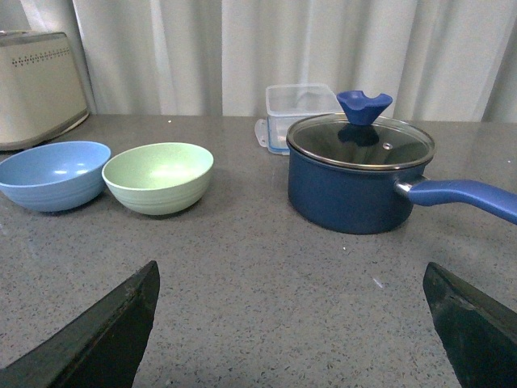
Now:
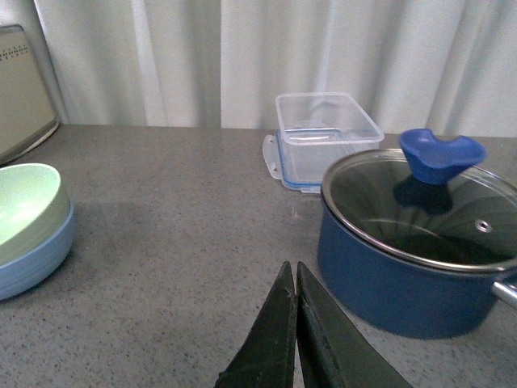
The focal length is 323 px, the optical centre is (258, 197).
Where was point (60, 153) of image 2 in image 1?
[91, 133]
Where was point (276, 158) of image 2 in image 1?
[265, 133]
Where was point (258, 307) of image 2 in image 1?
[242, 218]
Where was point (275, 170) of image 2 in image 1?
[263, 141]
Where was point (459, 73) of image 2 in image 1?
[419, 67]
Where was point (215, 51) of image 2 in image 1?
[217, 51]
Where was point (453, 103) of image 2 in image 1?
[417, 93]
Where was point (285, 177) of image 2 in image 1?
[271, 145]
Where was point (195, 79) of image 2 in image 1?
[201, 75]
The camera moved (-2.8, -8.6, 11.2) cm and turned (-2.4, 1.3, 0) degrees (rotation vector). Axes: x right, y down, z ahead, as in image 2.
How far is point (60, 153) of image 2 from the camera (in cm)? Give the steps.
In image 1: (91, 133)
Lens distortion: small
Corrected for the turn = (91, 133) rotated by (2.4, -1.3, 0) degrees = (80, 118)
Disparity in y = 118 - 153 = -35 px
Pixels from centre = 118 - 197 = -79 px
Depth = (focal length * move down - pixels from centre * move ahead) / disparity = (323 * (-8.6) - (-79) * 11.2) / (-35) = (-2777.8 - (-884.8)) / (-35) = -1893 / (-35) = 54.1 cm
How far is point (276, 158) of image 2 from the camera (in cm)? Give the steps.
In image 1: (265, 133)
Lens distortion: small
Corrected for the turn = (265, 133) rotated by (2.4, -1.3, 0) degrees = (258, 119)
Disparity in y = 119 - 158 = -39 px
Pixels from centre = 119 - 197 = -78 px
Depth = (focal length * move down - pixels from centre * move ahead) / disparity = (323 * (-8.6) - (-78) * 11.2) / (-39) = (-2777.8 - (-873.6)) / (-39) = -1904.2 / (-39) = 48.8 cm
